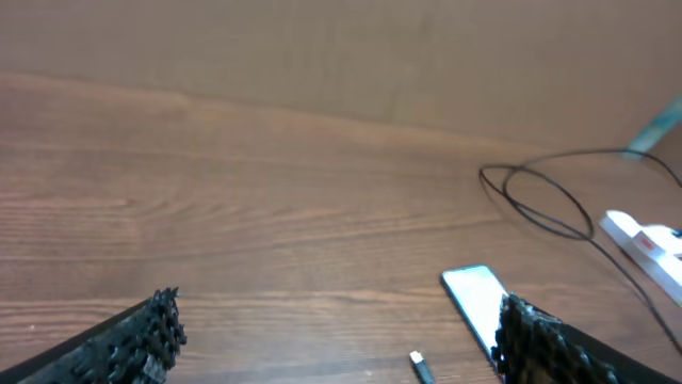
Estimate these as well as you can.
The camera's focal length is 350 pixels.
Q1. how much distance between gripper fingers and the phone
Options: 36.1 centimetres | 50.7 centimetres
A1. 36.1 centimetres

